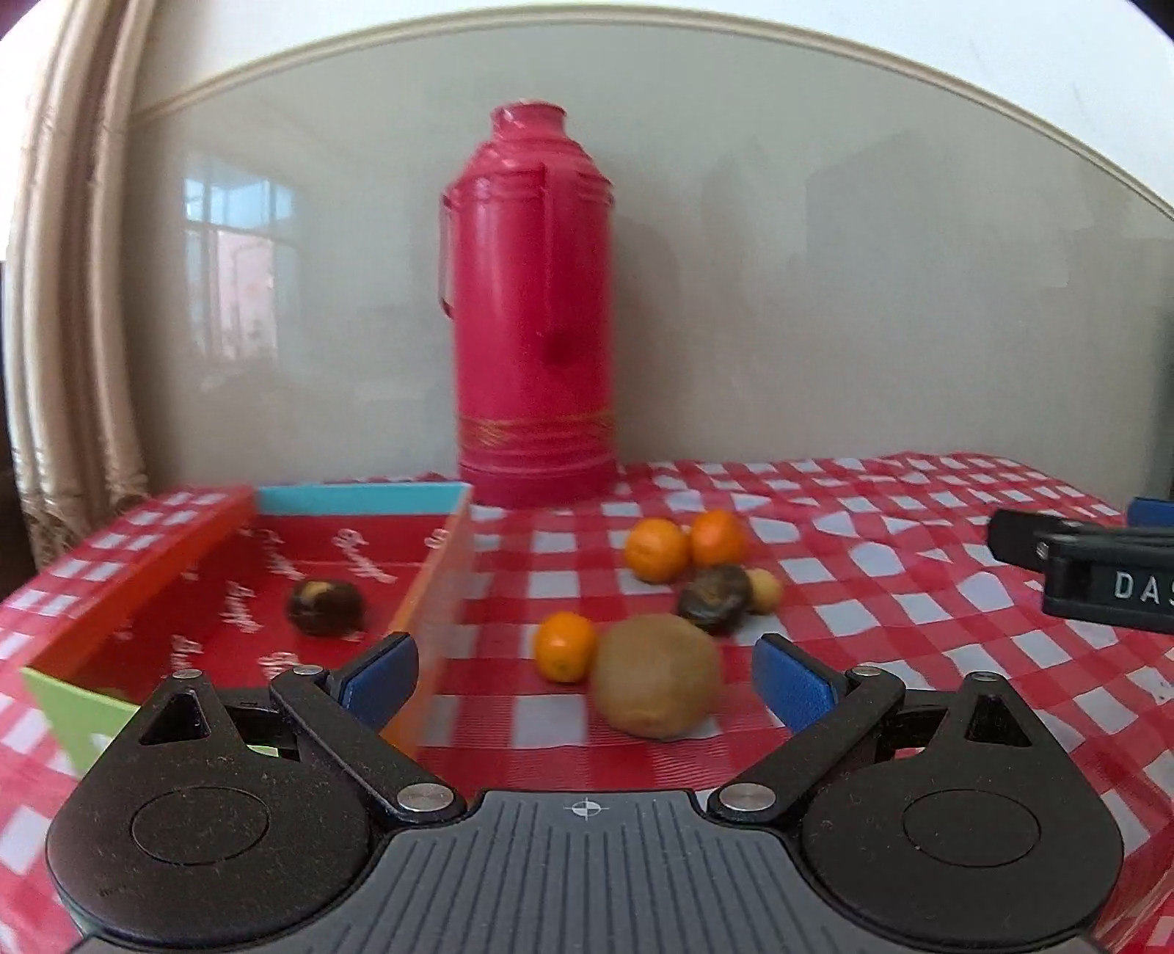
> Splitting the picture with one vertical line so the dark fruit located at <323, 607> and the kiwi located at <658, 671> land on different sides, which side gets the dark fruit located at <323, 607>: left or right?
left
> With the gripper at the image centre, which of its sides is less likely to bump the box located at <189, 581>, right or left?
right
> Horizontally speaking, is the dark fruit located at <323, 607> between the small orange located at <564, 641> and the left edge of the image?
yes
